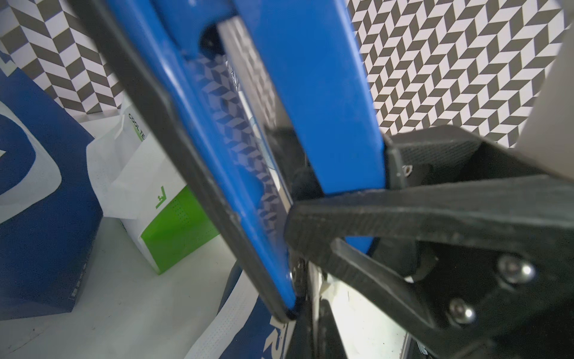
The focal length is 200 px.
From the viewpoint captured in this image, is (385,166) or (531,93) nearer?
(385,166)

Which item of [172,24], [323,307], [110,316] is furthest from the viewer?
[110,316]

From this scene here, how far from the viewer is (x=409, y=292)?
2.99 inches

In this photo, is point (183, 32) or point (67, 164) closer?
point (183, 32)

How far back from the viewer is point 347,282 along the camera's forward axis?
7.1cm

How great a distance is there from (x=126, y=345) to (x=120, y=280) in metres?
0.077

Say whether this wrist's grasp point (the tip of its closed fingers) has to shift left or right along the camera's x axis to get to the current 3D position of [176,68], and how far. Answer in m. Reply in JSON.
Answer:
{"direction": "left", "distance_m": 0.031}

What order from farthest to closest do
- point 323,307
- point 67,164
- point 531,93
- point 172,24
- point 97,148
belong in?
point 531,93 > point 67,164 > point 97,148 > point 323,307 > point 172,24

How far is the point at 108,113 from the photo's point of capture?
41.5 centimetres

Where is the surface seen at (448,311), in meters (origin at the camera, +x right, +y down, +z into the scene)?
(0.052, 0.040, 0.072)

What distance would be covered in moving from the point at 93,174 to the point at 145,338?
19.9cm

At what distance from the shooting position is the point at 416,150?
8.8 centimetres

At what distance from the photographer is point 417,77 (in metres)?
0.458

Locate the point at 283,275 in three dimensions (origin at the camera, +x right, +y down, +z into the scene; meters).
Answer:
(-0.008, 0.029, 0.075)

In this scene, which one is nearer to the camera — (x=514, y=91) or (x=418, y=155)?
(x=418, y=155)

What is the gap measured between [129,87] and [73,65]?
1.600 ft

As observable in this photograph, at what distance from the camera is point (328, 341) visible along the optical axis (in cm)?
6.7

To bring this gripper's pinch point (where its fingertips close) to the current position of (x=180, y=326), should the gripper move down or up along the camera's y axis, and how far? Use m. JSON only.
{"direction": "down", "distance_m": 0.120}

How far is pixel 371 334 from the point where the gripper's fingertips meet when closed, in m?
0.356

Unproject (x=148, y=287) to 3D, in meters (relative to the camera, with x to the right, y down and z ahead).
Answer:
(-0.222, 0.126, 0.283)

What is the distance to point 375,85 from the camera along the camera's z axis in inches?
20.14

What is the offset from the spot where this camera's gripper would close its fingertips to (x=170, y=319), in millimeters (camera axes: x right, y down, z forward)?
(-185, 111, 177)

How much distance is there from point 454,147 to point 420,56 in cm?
47.5

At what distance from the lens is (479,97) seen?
0.418 m

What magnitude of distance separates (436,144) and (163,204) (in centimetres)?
22.0

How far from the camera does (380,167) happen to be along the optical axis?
61mm

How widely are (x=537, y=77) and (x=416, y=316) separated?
53.6 cm
